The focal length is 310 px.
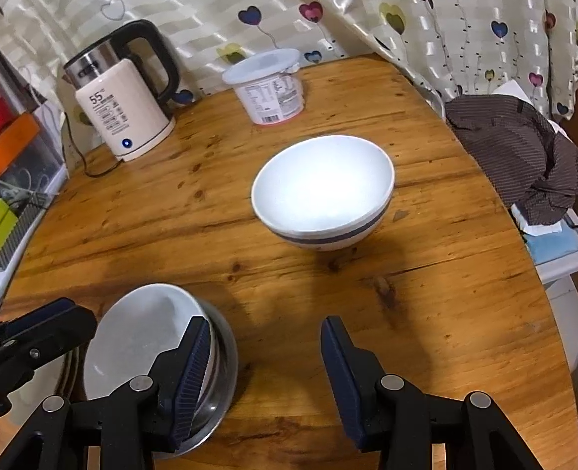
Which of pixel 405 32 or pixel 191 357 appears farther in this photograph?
pixel 405 32

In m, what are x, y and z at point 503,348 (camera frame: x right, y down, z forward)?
(0.153, 0.077, 0.165)

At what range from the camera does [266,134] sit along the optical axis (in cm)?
42.2

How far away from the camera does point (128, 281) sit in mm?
311

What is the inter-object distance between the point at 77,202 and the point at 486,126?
0.874 metres

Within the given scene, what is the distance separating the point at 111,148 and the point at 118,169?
0.048 meters

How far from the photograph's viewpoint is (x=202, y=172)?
1.331 ft

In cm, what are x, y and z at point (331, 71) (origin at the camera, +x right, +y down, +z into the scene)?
(8.7, -31.3, 52.4)

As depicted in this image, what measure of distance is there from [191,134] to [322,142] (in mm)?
328

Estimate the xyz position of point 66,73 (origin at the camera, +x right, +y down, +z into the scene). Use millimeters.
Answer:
(-396, -303, 389)

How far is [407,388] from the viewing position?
77mm

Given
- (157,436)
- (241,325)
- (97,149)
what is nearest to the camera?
(157,436)

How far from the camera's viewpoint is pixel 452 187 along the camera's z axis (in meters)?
0.267

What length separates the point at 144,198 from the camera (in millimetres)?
413

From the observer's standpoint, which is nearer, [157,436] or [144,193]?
[157,436]

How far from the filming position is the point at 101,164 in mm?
573

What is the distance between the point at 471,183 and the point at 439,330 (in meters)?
0.157

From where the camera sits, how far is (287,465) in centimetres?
16.0

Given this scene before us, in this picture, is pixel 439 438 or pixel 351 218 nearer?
pixel 439 438

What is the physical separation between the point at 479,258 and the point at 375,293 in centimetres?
9.4

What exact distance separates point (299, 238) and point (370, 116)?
25.9 cm

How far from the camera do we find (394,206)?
0.274 meters

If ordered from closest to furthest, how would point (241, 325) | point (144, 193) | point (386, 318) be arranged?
point (386, 318), point (241, 325), point (144, 193)
